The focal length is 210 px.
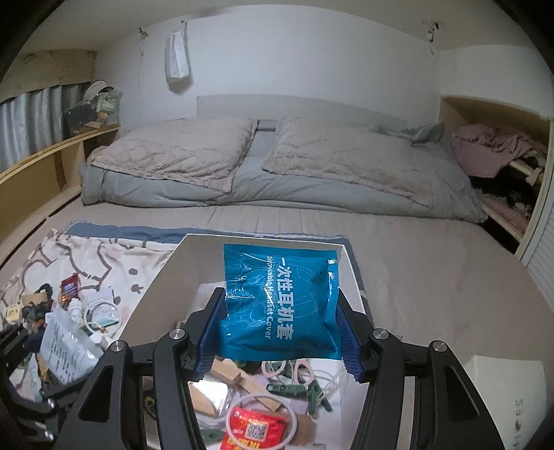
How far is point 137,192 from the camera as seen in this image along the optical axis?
0.680m

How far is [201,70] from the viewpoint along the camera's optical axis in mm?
804

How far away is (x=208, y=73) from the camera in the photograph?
81.6 centimetres

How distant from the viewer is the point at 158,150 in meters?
0.716

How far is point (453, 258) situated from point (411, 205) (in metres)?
0.270

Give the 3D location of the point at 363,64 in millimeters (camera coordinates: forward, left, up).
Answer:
(772, -440, 905)

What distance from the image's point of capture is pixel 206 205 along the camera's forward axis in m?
0.723

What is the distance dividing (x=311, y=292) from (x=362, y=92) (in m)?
1.175

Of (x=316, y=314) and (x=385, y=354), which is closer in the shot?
(x=385, y=354)

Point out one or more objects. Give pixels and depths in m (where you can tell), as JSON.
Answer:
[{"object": "blue headset-cover packet", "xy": [277, 301], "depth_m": 0.097}, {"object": "red packet", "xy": [252, 429]}, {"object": "white box", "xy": [173, 263], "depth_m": 0.292}]

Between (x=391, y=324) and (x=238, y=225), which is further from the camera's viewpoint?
(x=238, y=225)

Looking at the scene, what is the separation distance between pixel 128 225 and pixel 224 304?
2.227ft

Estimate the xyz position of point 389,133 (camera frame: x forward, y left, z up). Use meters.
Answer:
(0.889, -0.562, 0.534)

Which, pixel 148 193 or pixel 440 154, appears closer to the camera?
pixel 148 193

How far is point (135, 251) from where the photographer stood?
0.430 meters

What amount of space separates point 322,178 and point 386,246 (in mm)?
329

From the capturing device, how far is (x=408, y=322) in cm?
33.1

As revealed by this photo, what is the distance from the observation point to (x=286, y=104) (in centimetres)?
91.6
